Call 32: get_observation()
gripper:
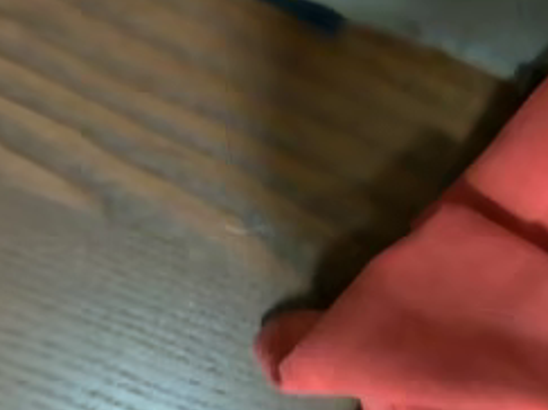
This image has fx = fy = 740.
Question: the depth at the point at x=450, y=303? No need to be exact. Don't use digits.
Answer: eighteen centimetres

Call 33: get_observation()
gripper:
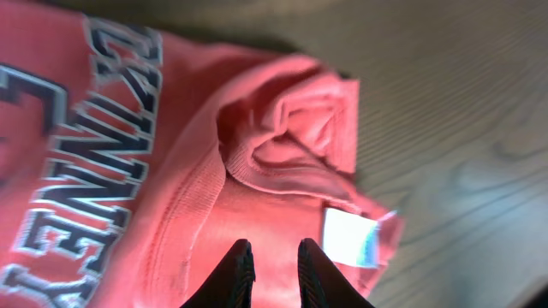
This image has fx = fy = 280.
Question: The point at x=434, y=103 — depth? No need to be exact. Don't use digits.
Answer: twenty-seven centimetres

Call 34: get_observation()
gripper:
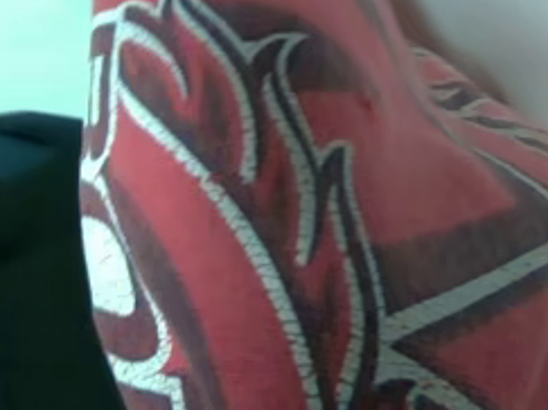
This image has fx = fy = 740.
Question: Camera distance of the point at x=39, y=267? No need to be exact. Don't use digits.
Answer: twenty-four centimetres

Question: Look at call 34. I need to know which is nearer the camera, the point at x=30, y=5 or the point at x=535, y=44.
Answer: the point at x=535, y=44

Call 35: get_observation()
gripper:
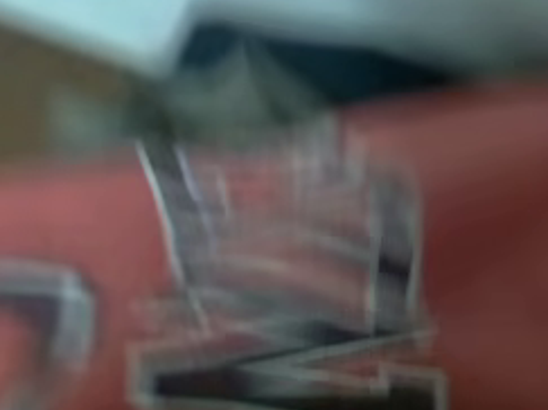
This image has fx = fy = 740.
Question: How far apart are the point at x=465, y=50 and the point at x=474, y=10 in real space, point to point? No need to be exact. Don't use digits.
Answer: two centimetres

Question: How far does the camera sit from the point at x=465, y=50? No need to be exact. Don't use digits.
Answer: twenty-six centimetres

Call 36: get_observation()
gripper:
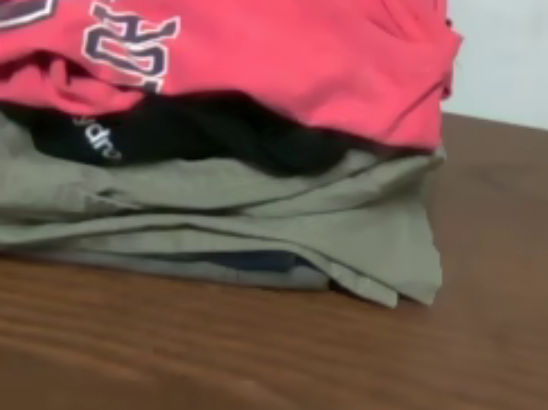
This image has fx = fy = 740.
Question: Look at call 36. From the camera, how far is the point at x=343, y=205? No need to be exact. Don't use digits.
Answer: thirty-nine centimetres

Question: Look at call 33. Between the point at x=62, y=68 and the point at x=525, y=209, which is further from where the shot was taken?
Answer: the point at x=525, y=209

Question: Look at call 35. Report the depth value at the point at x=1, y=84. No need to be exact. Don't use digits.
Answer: thirty-eight centimetres

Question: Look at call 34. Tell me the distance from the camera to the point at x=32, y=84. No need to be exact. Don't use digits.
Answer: thirty-five centimetres

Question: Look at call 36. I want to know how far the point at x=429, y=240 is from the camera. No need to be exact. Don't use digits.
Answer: forty-one centimetres

